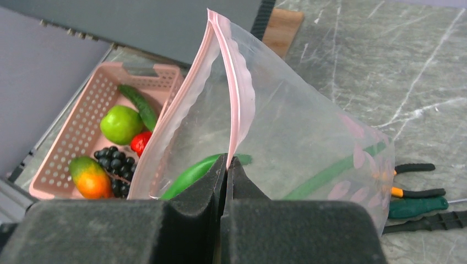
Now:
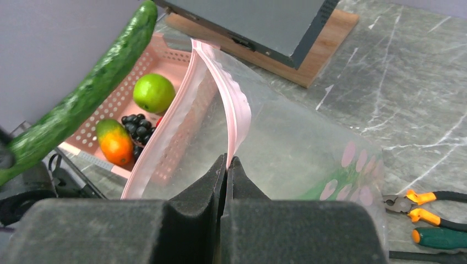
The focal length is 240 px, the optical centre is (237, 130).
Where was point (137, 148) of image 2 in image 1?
[115, 181]
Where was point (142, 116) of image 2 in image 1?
[115, 148]
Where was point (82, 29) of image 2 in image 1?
[35, 71]
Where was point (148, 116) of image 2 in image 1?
[121, 147]
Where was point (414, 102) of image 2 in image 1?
[366, 86]
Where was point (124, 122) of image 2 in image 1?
[97, 158]
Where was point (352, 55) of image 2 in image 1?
[304, 51]
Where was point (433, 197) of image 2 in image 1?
[394, 172]
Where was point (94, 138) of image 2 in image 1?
[69, 179]
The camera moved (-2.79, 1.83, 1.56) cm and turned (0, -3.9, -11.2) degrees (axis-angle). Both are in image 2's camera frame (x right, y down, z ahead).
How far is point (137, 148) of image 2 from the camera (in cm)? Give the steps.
Same point in image 1: (115, 181)
Lens distortion: small
Without the rotation = (115, 181) rotated by (0, 3.9, 11.2) degrees = (128, 157)
Parallax in x = 128 - 137 = -9 px, too small to triangulate
Depth by eye ~ 44.3 cm
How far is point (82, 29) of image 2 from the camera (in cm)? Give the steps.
Same point in image 1: (35, 71)
Lens distortion: small
Without the rotation = (35, 71) rotated by (0, 3.9, 11.2) degrees = (76, 39)
Parallax in y = 39 - 29 = 10 px
Pixels from centre = 39 - 130 = -91 px
Depth = (focal length * move down - pixels from centre * move ahead) / parallax = (240 * 1.83 - (-91) * 1.56) / 10 = (439.2 - (-141.96)) / 10 = 581.16 / 10 = 58.1 cm
